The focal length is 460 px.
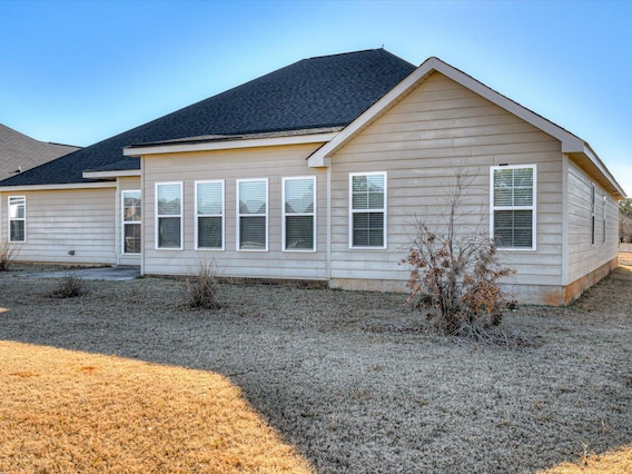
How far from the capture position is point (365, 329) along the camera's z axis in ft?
21.7

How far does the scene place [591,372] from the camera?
4.61 metres

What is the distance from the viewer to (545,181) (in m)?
8.43

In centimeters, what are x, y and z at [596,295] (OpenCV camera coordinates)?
(632, 131, 1031)

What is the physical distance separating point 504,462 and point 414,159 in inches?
288

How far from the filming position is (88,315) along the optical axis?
755 cm

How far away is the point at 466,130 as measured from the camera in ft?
29.6

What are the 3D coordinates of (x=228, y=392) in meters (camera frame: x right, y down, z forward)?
(-0.74, 1.32, 3.95)

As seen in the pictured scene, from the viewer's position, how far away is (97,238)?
15620mm

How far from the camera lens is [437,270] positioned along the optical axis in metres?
6.27

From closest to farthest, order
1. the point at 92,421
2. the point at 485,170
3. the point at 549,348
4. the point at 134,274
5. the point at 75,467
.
the point at 75,467 → the point at 92,421 → the point at 549,348 → the point at 485,170 → the point at 134,274

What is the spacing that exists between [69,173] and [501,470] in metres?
17.3

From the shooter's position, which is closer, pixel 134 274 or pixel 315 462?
pixel 315 462

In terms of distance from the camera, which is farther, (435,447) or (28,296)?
(28,296)

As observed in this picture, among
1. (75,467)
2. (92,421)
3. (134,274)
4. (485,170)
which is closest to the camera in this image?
(75,467)

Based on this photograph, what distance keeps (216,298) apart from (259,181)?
3.58m

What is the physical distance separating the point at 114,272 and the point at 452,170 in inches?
395

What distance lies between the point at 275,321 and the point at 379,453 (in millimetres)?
4426

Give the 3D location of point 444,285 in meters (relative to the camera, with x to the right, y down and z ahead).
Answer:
(1.75, 0.66, 6.28)

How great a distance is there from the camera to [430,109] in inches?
366

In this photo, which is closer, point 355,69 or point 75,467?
point 75,467

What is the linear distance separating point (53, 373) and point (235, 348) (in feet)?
6.07

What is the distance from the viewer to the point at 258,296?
31.3 feet
